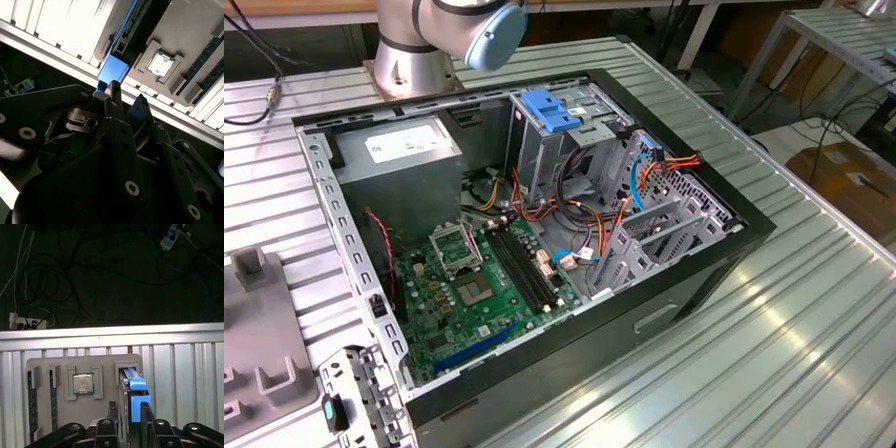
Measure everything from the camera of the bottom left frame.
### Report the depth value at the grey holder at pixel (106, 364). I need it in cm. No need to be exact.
The camera is 34 centimeters from the grey holder at pixel (106, 364).

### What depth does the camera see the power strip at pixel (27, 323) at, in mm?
Depth: 1144 millimeters.

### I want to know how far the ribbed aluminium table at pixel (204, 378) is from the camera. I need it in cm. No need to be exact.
35 centimeters, roughly.

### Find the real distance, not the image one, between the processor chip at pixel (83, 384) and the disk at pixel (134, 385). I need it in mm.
Best guess: 161 millimeters.

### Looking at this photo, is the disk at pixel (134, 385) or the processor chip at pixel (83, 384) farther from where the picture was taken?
Probably the processor chip.

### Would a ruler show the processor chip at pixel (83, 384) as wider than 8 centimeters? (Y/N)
N

